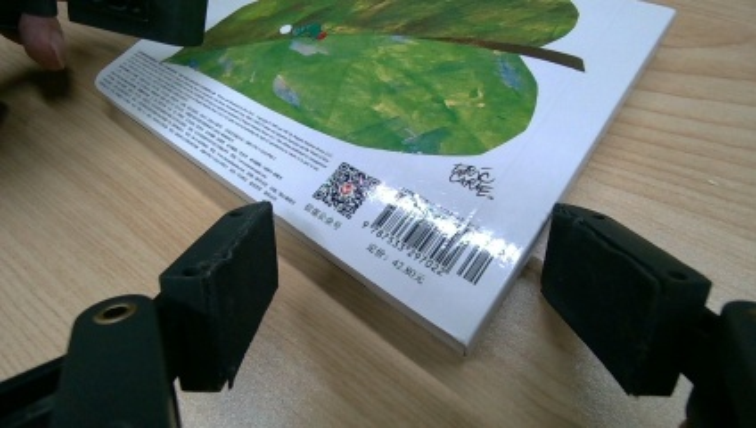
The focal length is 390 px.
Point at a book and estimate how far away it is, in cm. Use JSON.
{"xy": [402, 116], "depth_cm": 10.9}
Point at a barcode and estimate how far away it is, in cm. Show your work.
Position in the image: (428, 230)
Opposite edges: (387, 207), (487, 267)
Span in pixels = √((487 − 387)² + (267 − 207)²) = 117 px
Real span ≈ 2.7 cm
Depth = focal length × real span / span in pixels = 390 × 2.7 / 117 = 9.0 cm
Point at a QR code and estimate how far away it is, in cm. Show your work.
Position in the image: (348, 188)
Opposite edges: (331, 206), (359, 171)
Span in pixels = √((359 − 331)² + (206 − 171)²) = 45 px
Real span ≈ 1.2 cm
Depth = focal length × real span / span in pixels = 390 × 1.2 / 45 = 10.4 cm
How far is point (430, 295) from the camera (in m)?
0.086
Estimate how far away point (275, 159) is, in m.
0.111
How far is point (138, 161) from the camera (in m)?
0.147
